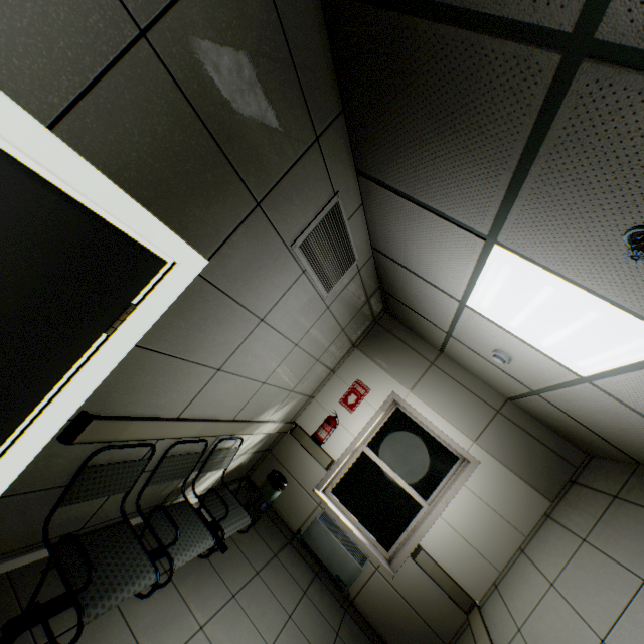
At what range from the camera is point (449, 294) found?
2.79 m

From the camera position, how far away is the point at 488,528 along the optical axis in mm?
3838

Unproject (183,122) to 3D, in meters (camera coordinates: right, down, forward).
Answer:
(-0.52, -0.75, 1.20)

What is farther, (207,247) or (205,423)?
(205,423)

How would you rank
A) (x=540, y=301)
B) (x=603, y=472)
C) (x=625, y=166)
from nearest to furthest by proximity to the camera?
(x=625, y=166)
(x=540, y=301)
(x=603, y=472)

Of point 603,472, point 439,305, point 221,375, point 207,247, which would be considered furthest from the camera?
point 603,472

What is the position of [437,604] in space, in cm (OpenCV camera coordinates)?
(134, 328, 375)

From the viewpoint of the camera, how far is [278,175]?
171 centimetres

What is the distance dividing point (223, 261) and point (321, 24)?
115 centimetres

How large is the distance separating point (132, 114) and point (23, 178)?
385 millimetres

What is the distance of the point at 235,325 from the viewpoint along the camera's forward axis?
87.7 inches

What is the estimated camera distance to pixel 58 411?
4.99 ft

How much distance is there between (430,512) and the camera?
4.05m

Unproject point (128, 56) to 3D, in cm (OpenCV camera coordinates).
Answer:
(-59, -81, 98)

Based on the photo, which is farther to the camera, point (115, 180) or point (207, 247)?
point (207, 247)

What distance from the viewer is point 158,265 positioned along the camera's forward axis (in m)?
1.47

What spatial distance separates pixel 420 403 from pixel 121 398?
3.67m

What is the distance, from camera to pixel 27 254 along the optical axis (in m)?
1.07

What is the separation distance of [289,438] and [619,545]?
358 centimetres

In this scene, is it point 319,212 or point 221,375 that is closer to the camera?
point 319,212

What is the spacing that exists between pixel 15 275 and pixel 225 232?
85cm

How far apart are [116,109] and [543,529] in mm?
4970

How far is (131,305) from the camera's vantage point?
1.48m
